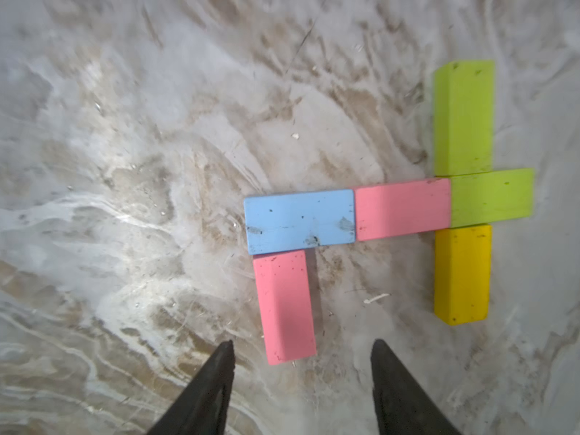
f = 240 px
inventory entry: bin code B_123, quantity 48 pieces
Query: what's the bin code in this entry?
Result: the bin code is B_123.
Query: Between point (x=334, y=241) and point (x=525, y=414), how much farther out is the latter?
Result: Point (x=525, y=414) sits 5.3 cm further back.
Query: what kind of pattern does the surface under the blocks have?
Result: it has a marble-like pattern with grey, white and brown swirls.
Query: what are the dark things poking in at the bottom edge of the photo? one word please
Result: gripper
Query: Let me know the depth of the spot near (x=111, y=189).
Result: Estimated at 13.4 cm.
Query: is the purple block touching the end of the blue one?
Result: no, that block is pink
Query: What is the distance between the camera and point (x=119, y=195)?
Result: It's 13.5 cm away.
